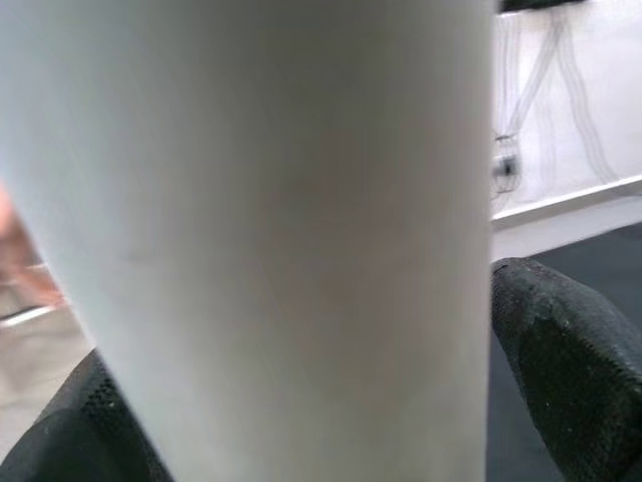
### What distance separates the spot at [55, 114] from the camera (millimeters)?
Maybe 50 millimeters.

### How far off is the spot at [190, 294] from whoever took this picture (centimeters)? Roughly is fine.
The camera is 5 centimeters from the spot at [190, 294].

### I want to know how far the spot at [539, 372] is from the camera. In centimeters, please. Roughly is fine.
Around 7 centimeters.

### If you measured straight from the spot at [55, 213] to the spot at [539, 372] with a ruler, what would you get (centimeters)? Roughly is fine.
It's about 8 centimeters.

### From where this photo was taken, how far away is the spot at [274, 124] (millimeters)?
45 millimeters or so.

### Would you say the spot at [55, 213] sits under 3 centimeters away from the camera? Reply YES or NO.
NO

